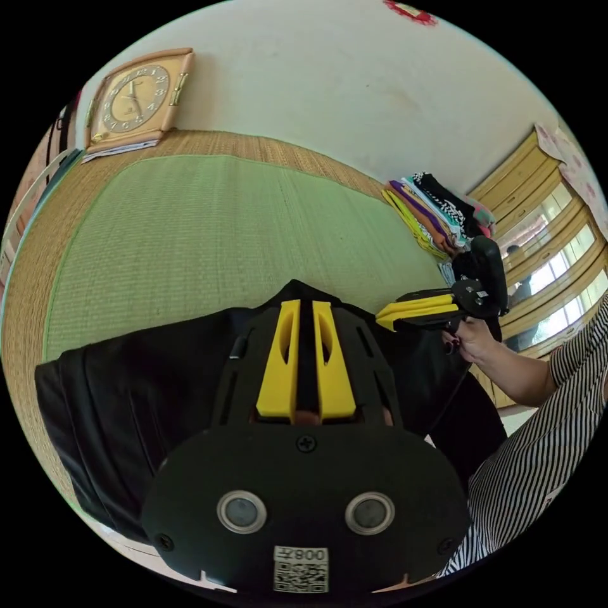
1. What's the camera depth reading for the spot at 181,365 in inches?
7.5 in.
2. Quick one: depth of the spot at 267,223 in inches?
15.3 in.
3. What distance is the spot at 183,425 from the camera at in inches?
6.2 in.
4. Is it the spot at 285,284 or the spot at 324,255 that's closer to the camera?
The spot at 285,284.
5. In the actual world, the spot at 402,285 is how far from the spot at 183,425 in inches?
24.8 in.
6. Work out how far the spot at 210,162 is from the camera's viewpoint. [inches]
15.8 in.
